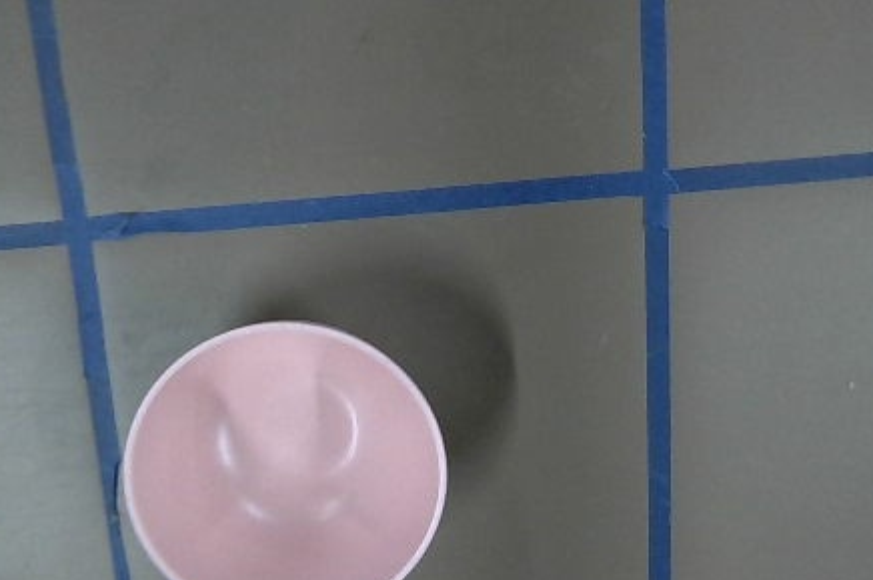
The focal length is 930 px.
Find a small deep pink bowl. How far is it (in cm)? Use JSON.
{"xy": [285, 469], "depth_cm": 39.5}
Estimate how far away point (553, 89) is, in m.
0.36
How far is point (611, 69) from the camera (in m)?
0.36
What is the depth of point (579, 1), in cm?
35.6
